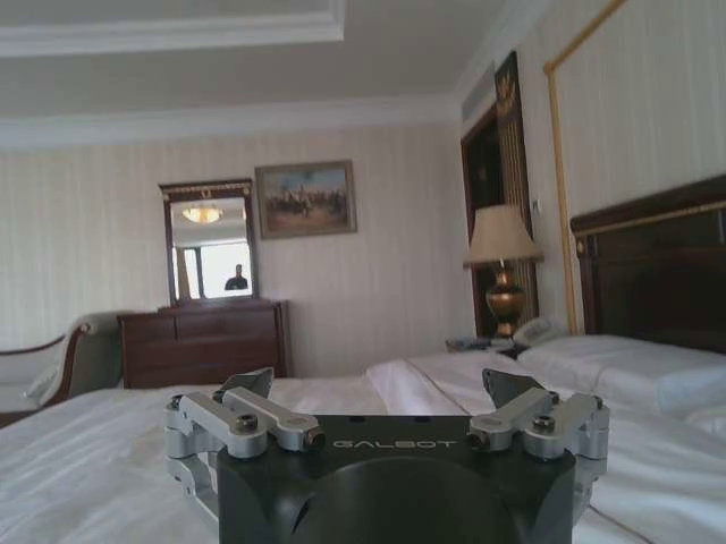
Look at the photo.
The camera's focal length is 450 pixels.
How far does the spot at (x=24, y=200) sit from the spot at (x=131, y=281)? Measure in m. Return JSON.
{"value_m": 1.04}
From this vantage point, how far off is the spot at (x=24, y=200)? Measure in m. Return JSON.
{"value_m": 3.43}
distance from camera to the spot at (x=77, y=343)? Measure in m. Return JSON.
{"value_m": 2.78}
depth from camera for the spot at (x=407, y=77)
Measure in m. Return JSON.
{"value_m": 3.26}
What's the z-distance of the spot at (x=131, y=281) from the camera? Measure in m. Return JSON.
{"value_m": 3.47}
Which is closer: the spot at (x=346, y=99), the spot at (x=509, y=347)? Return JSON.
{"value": "spot at (x=509, y=347)"}
